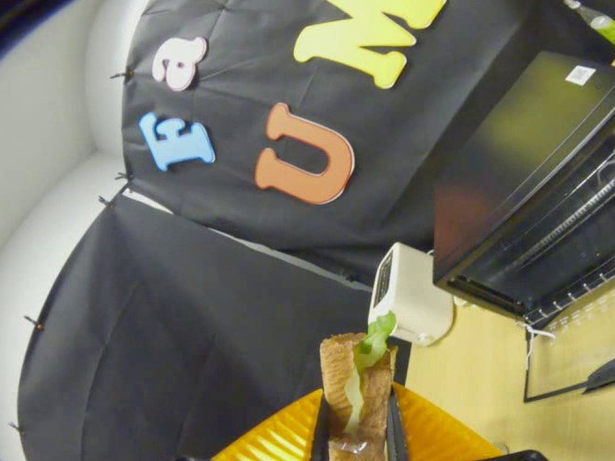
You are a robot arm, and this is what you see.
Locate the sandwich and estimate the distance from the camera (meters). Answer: x=356, y=413, 0.105m
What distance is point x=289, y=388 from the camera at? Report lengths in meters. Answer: About 0.802m
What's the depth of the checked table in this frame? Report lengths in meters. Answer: Not visible
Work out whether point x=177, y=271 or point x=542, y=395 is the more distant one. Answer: Point x=177, y=271
